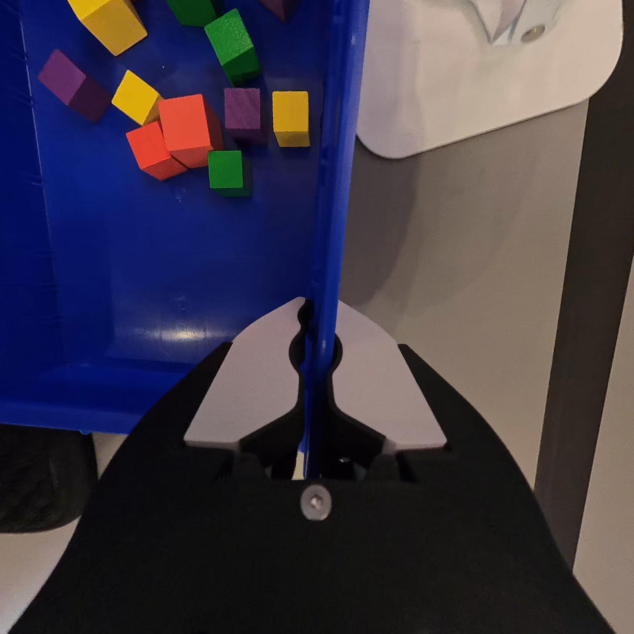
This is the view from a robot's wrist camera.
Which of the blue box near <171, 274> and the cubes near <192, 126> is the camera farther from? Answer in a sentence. Between the blue box near <171, 274> and the cubes near <192, 126>, the greater distance from the camera belongs to the blue box.
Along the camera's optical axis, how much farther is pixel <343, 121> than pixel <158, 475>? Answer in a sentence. Measured from the camera, pixel <343, 121> sits behind pixel <158, 475> by 0.9 in.
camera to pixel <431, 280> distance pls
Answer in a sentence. From where the picture was taken, pixel <431, 280> is about 7.7 in away.
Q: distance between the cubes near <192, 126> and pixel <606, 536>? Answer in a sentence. The distance from the cubes near <192, 126> to pixel <606, 536> is 18.4 in.
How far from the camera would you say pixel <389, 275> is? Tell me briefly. Pixel <389, 275> has a depth from the camera of 7.7 in.
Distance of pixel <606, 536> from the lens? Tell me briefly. Pixel <606, 536> sits 9.7 in from the camera.
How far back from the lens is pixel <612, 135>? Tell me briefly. The distance between the lens and pixel <612, 135> is 6.9 in.
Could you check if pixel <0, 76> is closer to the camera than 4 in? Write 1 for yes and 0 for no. 0
